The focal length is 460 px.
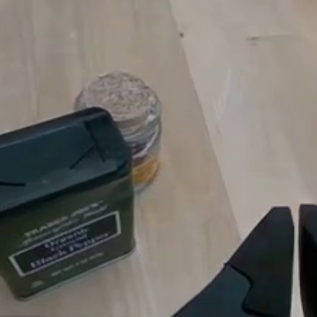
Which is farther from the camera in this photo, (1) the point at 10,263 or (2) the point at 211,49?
(2) the point at 211,49

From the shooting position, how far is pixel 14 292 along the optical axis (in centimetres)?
21.7

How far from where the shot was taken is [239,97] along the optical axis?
0.293 metres

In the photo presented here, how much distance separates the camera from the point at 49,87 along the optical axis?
29.1cm

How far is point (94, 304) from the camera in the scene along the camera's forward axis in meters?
0.222

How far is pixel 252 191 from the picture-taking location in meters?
0.256

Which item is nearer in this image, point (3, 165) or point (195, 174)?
point (3, 165)

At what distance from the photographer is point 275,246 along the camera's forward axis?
0.255ft

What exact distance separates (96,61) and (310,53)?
0.491 feet

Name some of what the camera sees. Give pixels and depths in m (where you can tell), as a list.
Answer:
- small round tan-topped glass jar [121,120]
- dark grey-black boxy spice tin [49,205]: 0.166 m

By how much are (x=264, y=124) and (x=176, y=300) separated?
0.121m

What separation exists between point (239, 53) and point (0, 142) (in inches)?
7.62

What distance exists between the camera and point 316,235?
0.267 feet

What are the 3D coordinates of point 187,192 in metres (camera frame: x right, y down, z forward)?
(0.017, 0.019, 0.255)

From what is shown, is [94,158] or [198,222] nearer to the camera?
[94,158]

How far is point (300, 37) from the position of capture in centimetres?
32.7

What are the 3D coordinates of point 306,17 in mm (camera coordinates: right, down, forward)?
(114, -109, 339)

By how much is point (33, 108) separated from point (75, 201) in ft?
0.413
